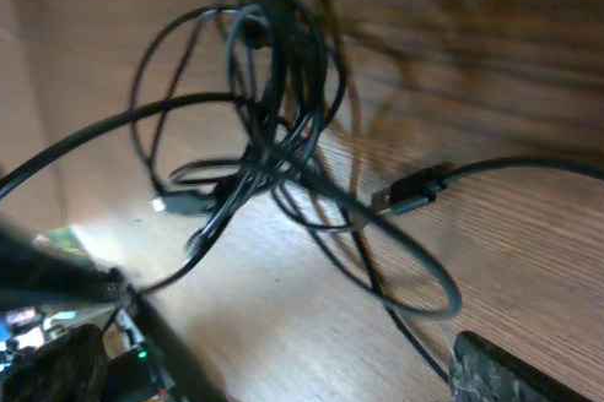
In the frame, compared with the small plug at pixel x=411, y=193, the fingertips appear lower.
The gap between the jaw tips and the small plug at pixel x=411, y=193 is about 0.09 metres.
